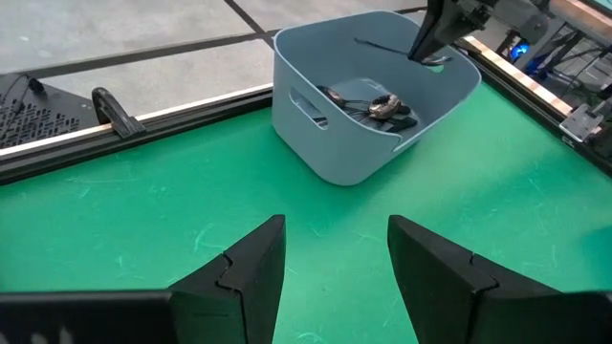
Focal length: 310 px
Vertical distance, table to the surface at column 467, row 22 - 18.0 cm
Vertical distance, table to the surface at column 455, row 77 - 9.8 cm
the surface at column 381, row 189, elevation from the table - 0.0 cm
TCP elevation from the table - 20.1 cm
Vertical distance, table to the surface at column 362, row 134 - 10.4 cm
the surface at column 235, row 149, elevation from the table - 0.0 cm
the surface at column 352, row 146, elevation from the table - 8.2 cm
